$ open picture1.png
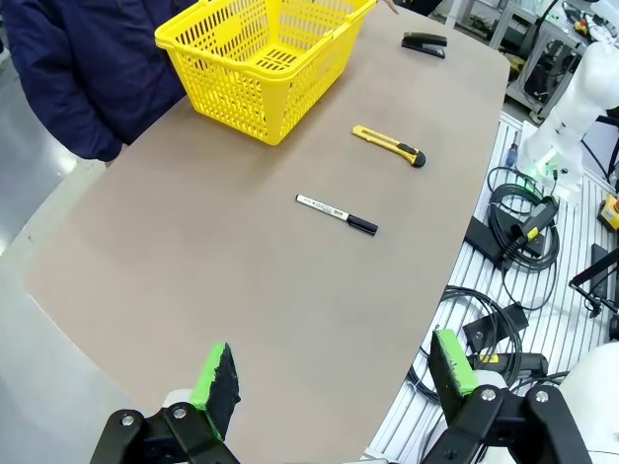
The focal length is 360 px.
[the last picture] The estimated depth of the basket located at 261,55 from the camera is 72.9 cm.
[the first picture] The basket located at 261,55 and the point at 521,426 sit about 80.7 cm from each other.
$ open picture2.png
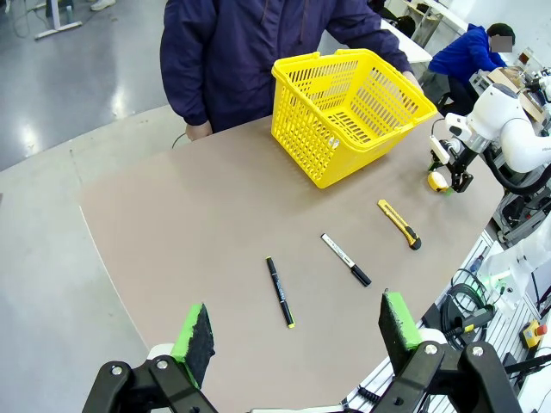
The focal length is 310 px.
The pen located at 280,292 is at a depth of 53.3 cm.
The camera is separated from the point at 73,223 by 133.8 cm.
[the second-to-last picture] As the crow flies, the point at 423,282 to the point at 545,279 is 41.6 cm.
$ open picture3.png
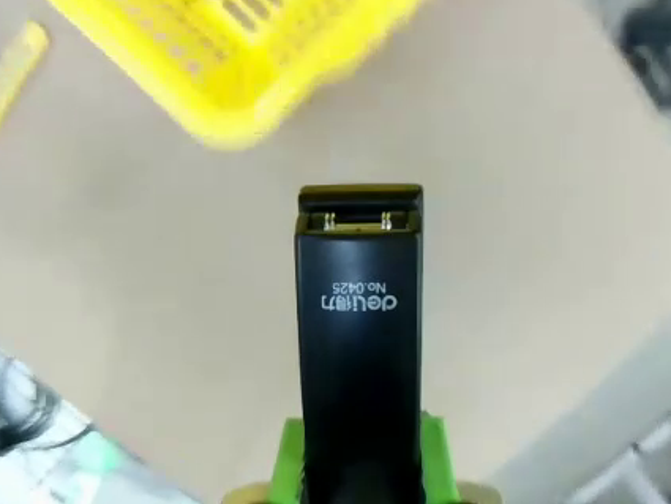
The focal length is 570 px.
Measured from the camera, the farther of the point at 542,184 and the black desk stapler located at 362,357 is the point at 542,184.
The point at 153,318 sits 49.3 cm from the camera.
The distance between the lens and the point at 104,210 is 45.8 cm.
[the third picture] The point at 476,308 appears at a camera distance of 51.7 cm.
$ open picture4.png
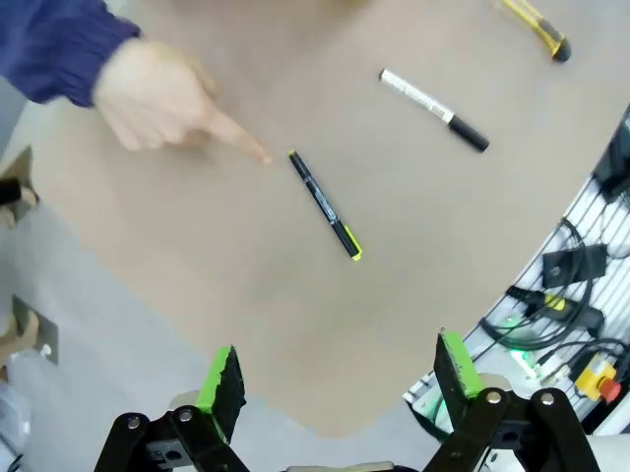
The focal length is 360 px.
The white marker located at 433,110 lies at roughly 34.2 cm from the camera.
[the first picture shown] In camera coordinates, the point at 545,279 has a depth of 69.7 cm.
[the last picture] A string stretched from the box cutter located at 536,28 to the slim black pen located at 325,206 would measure 33.9 cm.
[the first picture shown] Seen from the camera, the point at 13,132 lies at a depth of 174.9 cm.
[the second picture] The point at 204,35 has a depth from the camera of 62.4 cm.
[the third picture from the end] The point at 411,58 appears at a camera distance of 131.8 cm.
